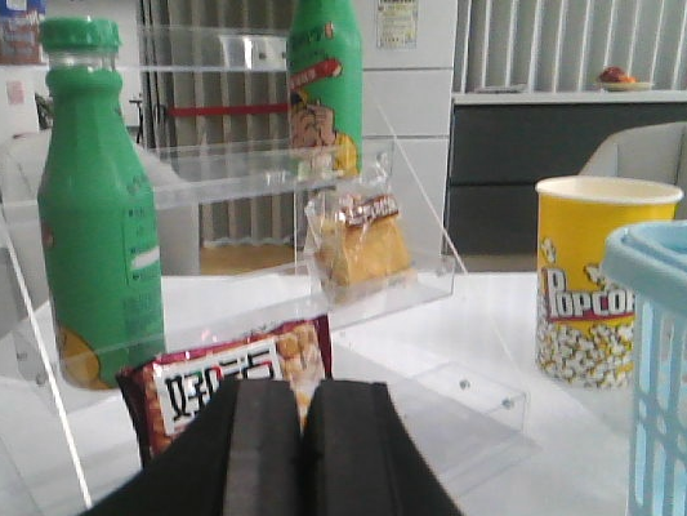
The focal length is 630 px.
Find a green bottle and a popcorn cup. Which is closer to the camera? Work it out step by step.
Green bottle: pixel (96, 205), depth ≈ 34.6 cm
Popcorn cup: pixel (583, 310), depth ≈ 57.0 cm
Compare the depths: 34.6 < 57.0
Answer: green bottle
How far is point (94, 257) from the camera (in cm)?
35.6
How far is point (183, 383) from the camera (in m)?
0.355
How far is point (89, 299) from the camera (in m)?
0.364
